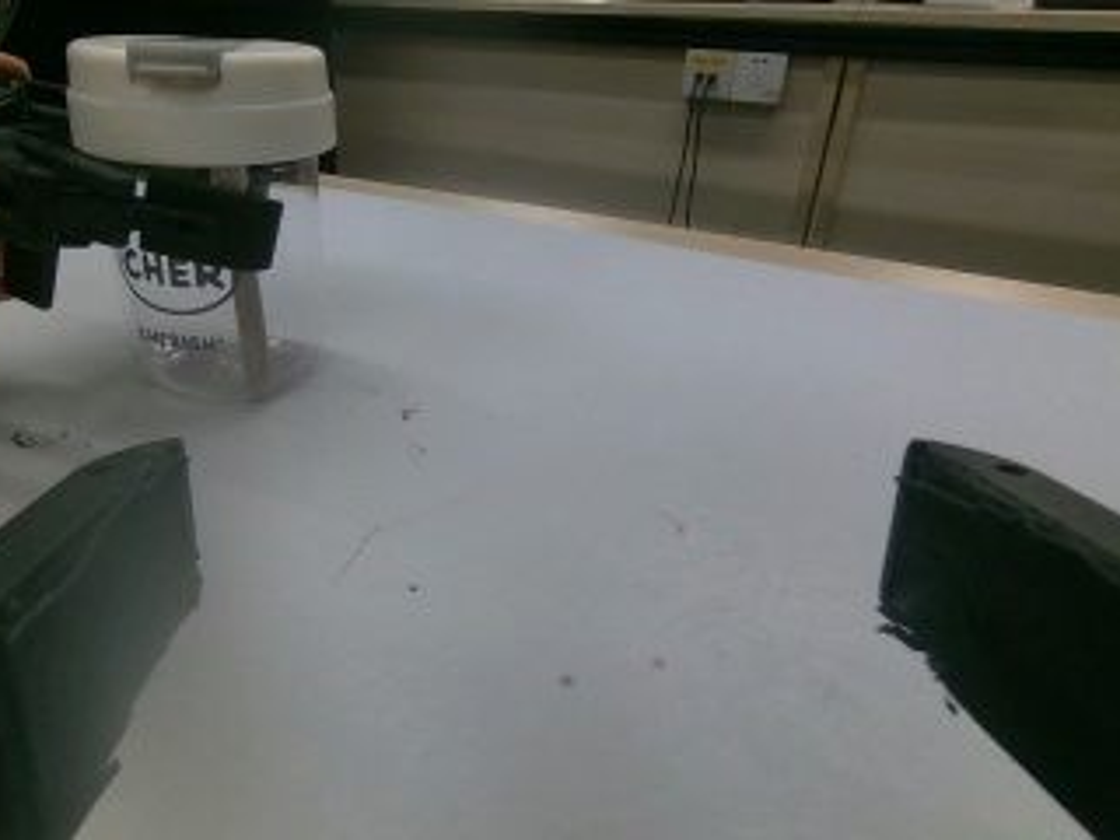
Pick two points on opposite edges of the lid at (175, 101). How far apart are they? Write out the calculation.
Physical span ≈ 7.7 cm
Edges: (68, 101), (330, 101)
Apparent span = 330 − 68 = 262 px
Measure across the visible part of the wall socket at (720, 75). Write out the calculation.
Physical span ≈ 16.5 cm
Edges: (685, 73), (783, 79)
Apparent span = √((783 − 685)² + (79 − 73)²) = 98 px
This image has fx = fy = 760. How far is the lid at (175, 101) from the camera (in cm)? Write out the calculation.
Distance = focal length × physical span ÷ apparent span = 760 × 7.7 ÷ 262 = 22.3 cm
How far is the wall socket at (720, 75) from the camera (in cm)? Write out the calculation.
Distance = focal length × physical span ÷ apparent span = 760 × 16.5 ÷ 98 = 128.0 cm
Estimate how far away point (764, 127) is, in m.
1.354
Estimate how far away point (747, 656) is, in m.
0.175
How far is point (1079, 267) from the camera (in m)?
1.246
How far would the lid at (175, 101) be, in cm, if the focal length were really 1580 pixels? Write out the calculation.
Distance = focal length × physical span ÷ apparent span = 1580 × 7.7 ÷ 262 = 46.4 cm
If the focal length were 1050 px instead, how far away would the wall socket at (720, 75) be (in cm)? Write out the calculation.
Distance = focal length × physical span ÷ apparent span = 1050 × 16.5 ÷ 98 = 176.8 cm
